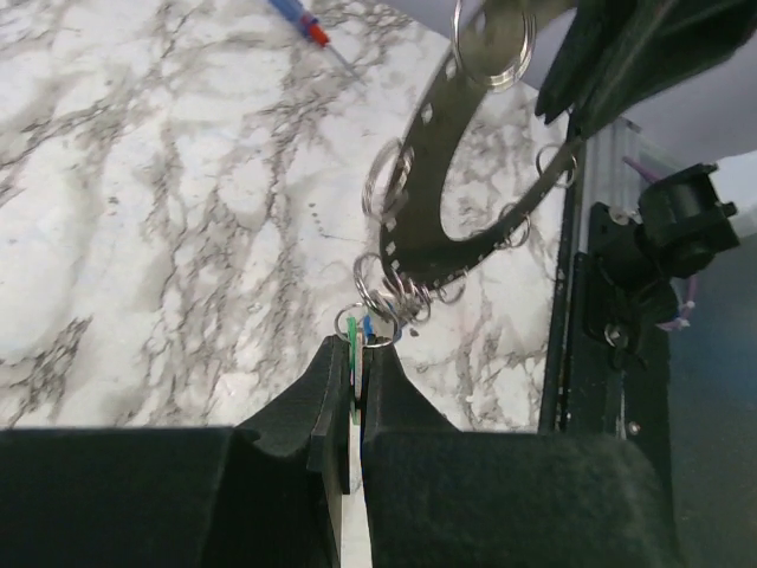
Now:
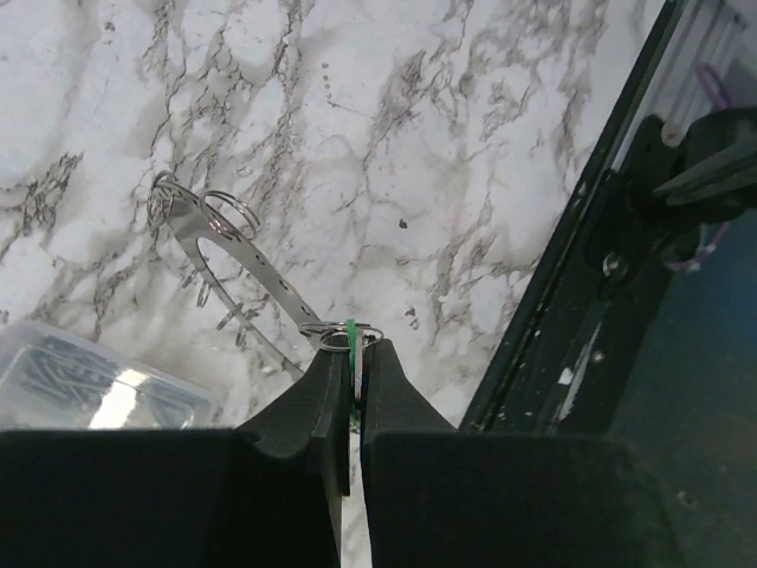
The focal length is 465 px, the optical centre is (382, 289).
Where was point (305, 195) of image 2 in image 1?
[316, 321]
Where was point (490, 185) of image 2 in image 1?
[482, 283]
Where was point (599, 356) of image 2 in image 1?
[634, 428]
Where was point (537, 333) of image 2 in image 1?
[568, 416]
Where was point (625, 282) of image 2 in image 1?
[630, 349]
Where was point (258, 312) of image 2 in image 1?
hidden
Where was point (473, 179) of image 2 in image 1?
[466, 280]
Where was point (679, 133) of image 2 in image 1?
[624, 214]
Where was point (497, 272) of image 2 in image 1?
[513, 362]
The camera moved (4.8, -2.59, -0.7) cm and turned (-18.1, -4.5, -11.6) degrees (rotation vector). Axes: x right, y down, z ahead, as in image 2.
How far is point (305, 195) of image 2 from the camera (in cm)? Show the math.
Same point in image 1: (316, 321)
Lens distortion: small
With the camera's turn undone = (316, 321) rotated by (18.1, 4.5, 11.6) degrees = (361, 162)
Disparity in x = 361 - 305 = 56 px
Pixels from centre = 361 - 382 = -21 px
Depth = (focal length × move right - pixels from centre × move ahead) / disparity = (465 × 4.8 - (-21) × (-0.7)) / 56 = (2232 - 14.7) / 56 = 2217.3 / 56 = 39.6 cm
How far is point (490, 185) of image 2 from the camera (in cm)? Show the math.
Same point in image 1: (482, 283)
Lens distortion: small
With the camera's turn undone = (482, 283) rotated by (18.1, 4.5, 11.6) degrees = (542, 156)
Disparity in x = 542 - 490 = 52 px
Pixels from centre = 542 - 382 = 160 px
Depth = (focal length × move right - pixels from centre × move ahead) / disparity = (465 × 4.8 - 160 × (-0.7)) / 52 = (2232 - (-112)) / 52 = 2344 / 52 = 45.1 cm
